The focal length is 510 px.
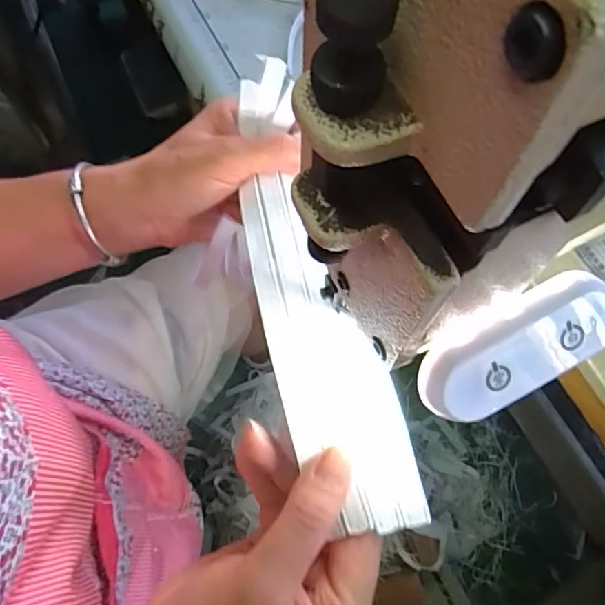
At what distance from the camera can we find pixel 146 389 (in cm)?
53.4

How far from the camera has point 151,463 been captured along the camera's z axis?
500 mm

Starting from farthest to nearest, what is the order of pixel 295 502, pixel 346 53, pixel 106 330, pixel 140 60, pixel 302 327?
pixel 140 60 → pixel 106 330 → pixel 302 327 → pixel 295 502 → pixel 346 53

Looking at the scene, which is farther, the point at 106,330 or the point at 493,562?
the point at 493,562

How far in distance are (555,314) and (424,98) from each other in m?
0.117

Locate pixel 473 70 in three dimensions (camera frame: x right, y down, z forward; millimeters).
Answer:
(25, -35, 75)

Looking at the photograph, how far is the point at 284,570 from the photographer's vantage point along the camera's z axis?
20.1cm

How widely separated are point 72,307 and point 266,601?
427mm

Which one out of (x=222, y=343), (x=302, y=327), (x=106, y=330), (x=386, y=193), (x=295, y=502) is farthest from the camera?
(x=222, y=343)

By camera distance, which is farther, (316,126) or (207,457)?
(207,457)

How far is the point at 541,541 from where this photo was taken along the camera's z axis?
1.016 metres

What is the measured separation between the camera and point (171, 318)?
1.809ft

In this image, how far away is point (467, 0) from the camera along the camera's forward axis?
0.070 metres

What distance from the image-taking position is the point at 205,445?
1.035 m

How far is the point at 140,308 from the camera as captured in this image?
0.545 meters

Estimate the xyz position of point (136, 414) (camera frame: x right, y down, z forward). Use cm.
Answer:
(-16.4, 10.9, 50.7)

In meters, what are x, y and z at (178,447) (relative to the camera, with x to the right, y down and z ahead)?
(-0.141, 0.165, 0.590)

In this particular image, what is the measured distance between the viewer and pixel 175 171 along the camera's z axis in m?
0.296

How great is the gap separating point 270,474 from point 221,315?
13.69 inches

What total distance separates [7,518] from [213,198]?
0.187 meters

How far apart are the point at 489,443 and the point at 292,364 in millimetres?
970

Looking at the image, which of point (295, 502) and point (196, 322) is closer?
point (295, 502)

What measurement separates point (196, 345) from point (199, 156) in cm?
31.5
